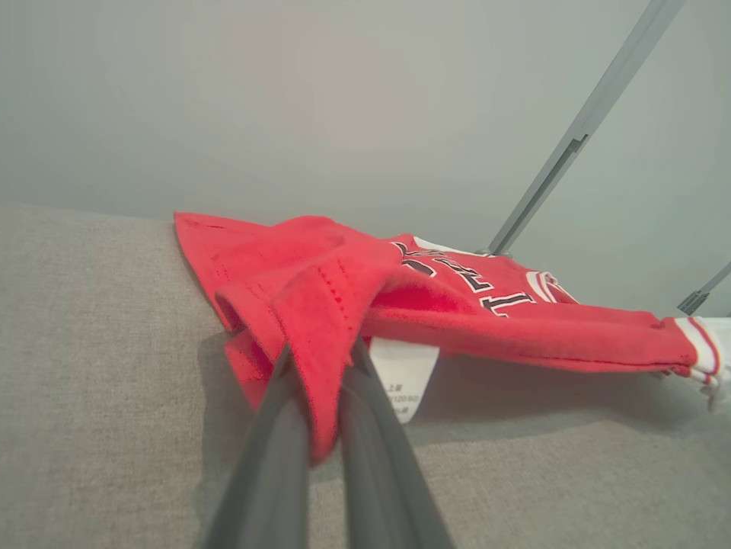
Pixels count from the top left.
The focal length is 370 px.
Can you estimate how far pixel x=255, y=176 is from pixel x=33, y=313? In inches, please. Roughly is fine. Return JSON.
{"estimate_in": 14}
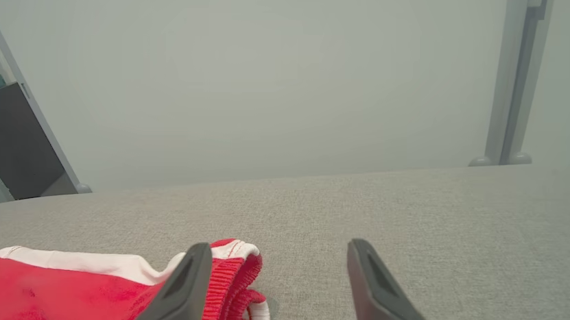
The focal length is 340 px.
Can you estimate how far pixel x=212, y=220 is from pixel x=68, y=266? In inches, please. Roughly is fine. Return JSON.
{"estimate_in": 5}
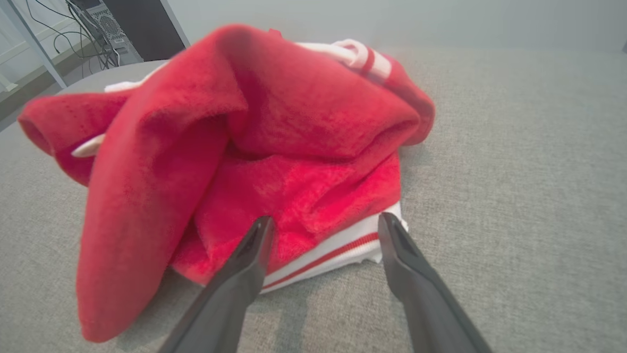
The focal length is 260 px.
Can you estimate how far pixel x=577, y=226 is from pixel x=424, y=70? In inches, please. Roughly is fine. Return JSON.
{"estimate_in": 6}
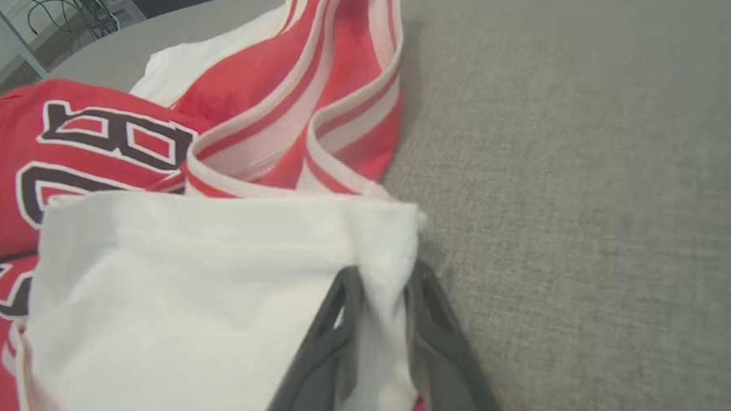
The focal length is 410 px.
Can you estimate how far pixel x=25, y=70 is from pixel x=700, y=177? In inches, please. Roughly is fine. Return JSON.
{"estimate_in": 67}
